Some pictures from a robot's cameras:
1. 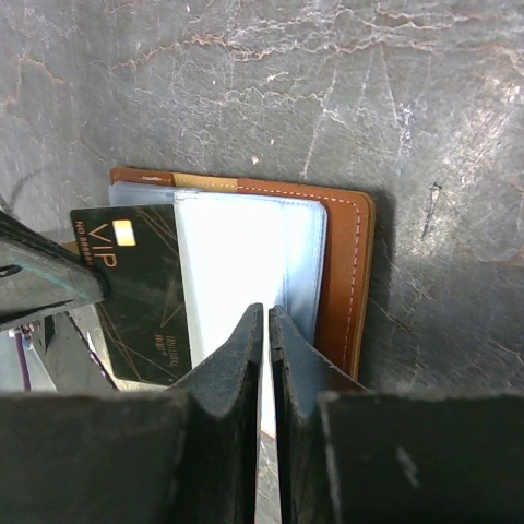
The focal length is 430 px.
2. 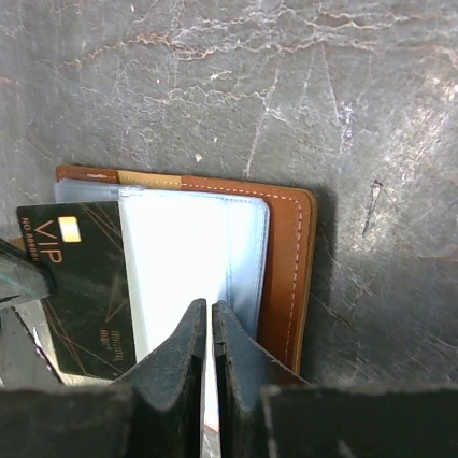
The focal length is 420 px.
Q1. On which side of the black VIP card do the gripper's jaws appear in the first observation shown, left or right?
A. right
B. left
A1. A

